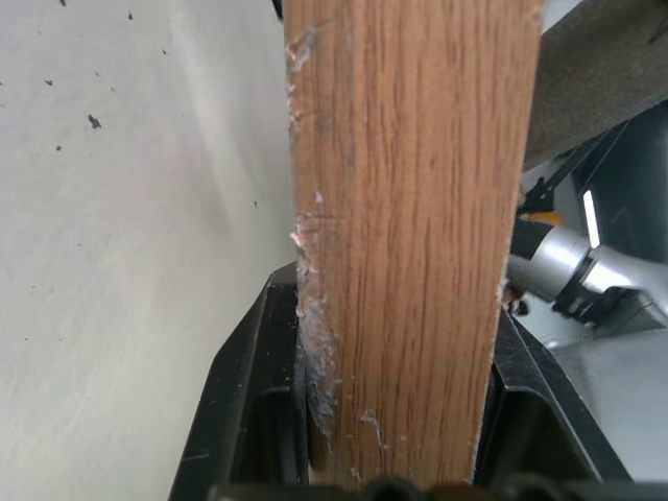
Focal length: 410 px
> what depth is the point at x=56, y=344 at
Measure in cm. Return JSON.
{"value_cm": 11.8}
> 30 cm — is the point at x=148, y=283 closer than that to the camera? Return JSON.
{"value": true}
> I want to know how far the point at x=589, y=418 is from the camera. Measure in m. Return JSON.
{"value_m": 0.061}
